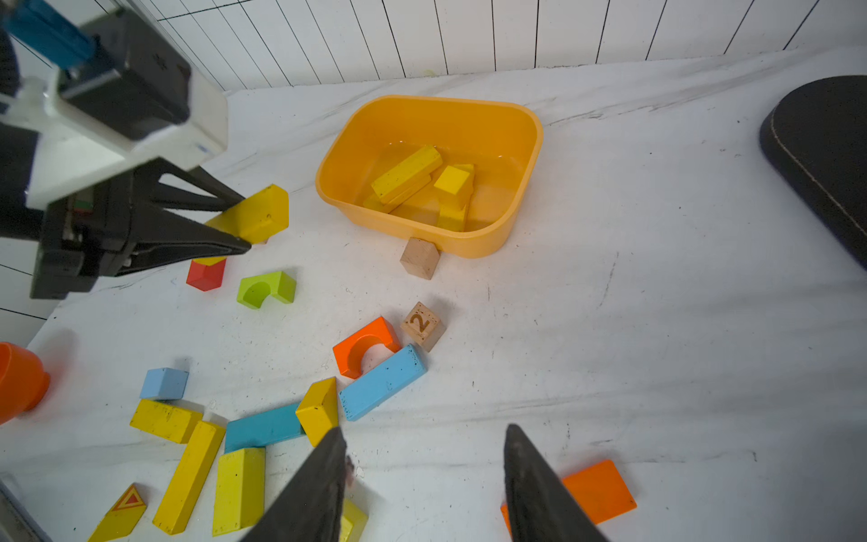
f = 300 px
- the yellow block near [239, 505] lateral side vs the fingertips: left
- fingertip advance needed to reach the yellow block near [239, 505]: 3.5 in
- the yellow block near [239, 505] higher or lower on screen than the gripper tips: lower
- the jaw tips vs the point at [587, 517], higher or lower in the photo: higher
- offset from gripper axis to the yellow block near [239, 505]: left: 6.4 in, then down: 8.1 in
